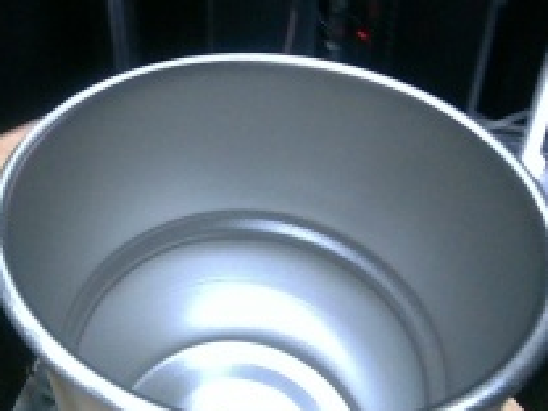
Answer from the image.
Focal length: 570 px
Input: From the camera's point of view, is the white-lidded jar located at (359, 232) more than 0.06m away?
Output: This photo doesn't show any white-lidded jar.
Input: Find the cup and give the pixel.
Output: (272, 291)
